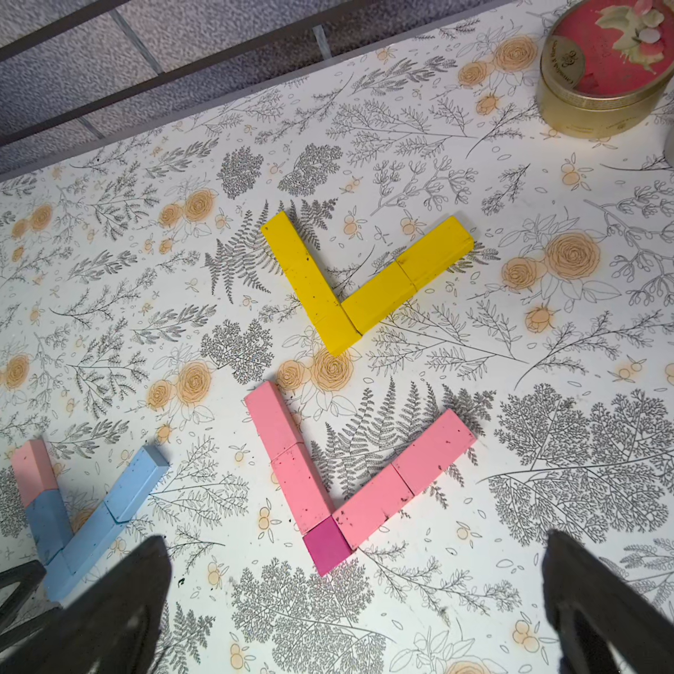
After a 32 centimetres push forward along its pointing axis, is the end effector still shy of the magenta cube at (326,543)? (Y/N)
N
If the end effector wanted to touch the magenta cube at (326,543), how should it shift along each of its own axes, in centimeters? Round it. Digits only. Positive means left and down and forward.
(2, 17, 13)
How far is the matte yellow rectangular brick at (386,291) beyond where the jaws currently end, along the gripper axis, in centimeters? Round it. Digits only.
25
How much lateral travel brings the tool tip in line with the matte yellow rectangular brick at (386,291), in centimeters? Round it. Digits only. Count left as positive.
-3
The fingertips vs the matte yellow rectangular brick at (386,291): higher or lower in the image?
lower
